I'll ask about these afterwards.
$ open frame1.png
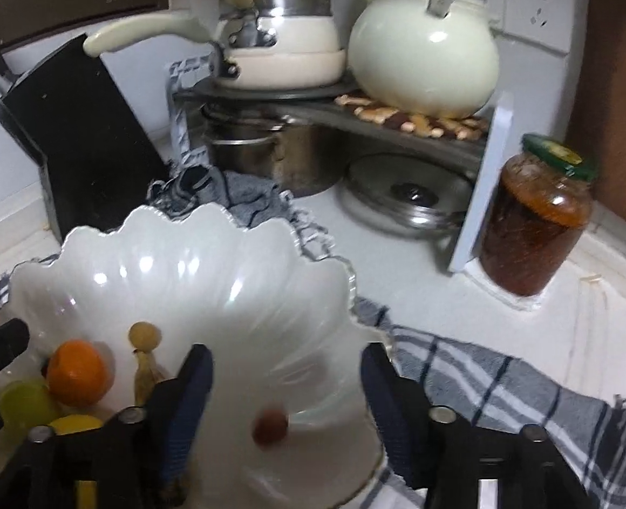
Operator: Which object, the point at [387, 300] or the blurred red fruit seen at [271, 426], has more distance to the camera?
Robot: point at [387, 300]
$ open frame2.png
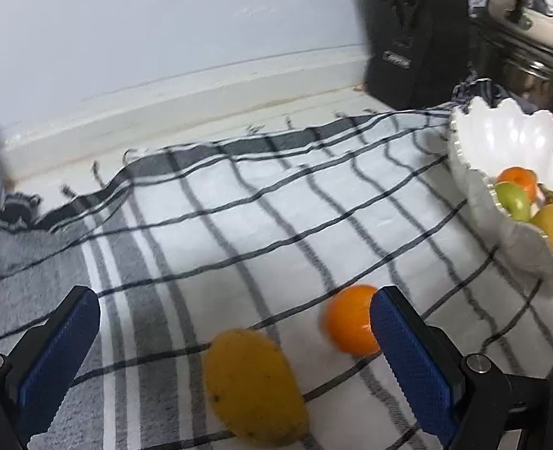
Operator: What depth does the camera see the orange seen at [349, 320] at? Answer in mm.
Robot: 209
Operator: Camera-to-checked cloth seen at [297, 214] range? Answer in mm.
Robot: 313
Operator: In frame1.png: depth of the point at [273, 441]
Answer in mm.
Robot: 174
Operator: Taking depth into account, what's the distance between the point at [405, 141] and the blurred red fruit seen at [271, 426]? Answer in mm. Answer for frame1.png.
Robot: 234
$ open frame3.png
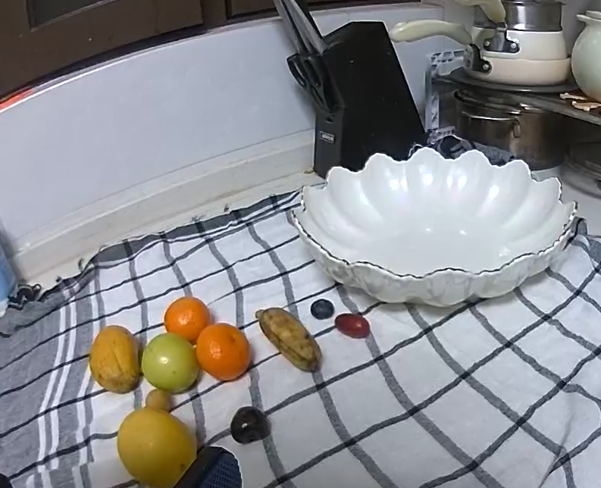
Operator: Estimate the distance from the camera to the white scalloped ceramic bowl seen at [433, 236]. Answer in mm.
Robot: 514
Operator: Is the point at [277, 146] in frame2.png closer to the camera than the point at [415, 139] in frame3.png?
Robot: Yes
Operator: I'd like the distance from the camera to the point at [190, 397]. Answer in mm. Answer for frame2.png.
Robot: 197
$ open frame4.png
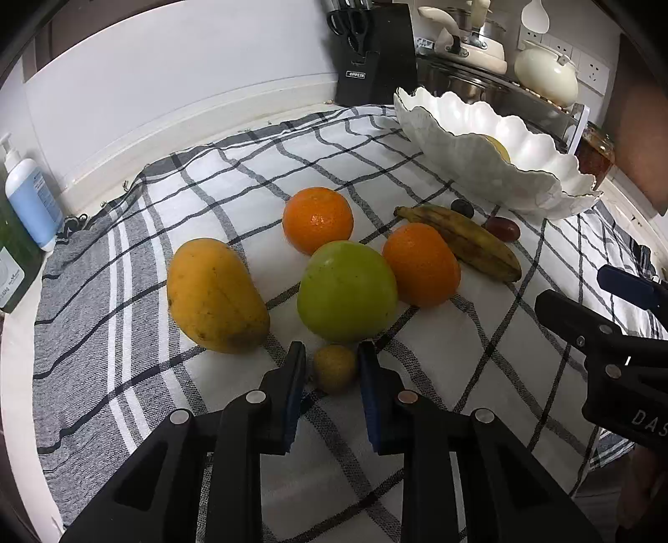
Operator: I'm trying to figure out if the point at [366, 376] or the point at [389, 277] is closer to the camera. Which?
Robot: point at [366, 376]
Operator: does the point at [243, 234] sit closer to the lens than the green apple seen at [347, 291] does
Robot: No
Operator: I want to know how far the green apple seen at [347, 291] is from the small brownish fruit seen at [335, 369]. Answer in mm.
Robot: 33
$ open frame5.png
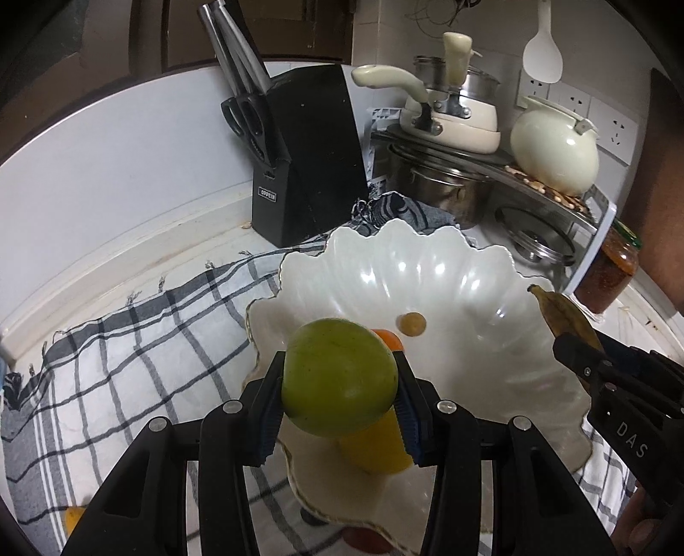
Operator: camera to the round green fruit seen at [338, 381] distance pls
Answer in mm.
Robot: 82
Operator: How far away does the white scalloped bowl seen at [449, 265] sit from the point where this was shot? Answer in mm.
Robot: 263
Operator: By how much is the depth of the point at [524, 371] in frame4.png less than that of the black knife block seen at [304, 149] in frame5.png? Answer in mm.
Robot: 141
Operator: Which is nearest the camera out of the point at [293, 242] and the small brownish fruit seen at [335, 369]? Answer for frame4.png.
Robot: small brownish fruit seen at [335, 369]
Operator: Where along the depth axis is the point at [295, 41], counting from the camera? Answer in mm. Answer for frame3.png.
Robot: 628
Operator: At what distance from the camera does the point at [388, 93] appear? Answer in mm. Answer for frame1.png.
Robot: 289
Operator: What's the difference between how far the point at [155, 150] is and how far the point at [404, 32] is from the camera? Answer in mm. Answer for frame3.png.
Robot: 112
